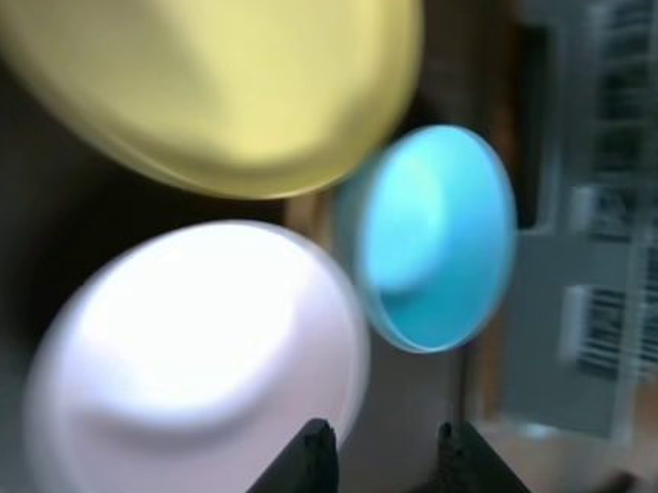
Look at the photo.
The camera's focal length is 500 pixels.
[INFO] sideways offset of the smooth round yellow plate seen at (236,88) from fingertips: 6.4 centimeters left
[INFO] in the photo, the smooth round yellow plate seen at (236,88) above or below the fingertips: above
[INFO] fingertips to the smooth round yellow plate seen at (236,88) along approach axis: 16.2 centimeters
